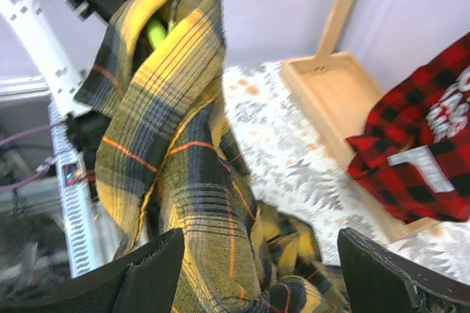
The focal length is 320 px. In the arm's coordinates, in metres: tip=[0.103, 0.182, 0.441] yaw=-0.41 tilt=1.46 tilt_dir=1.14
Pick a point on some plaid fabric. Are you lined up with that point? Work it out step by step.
Plaid fabric: pixel (437, 143)
Where the gripper would land if lowered straight down: (254, 246)
Offset right in the image ≈ 0.255 m
Offset up in the image ≈ 0.210 m
Image right, in the arm's axes = (cos(yaw), sin(yaw)) = (cos(-0.41), sin(-0.41)) = (0.917, -0.399)
Image up, in the arm's axes = (-sin(yaw), cos(yaw)) = (0.399, 0.917)
Move = offset right × image right + offset up × image up = 0.255 × (0.917, -0.399) + 0.210 × (0.399, 0.917) = (0.318, 0.091) m
New position = tip + move = (0.103, 0.182) + (0.318, 0.091) = (0.421, 0.273) m
Distance to move = √(0.318² + 0.091²) = 0.331 m
Lined up (within 0.02 m)? 0.331 ≥ 0.02, so no
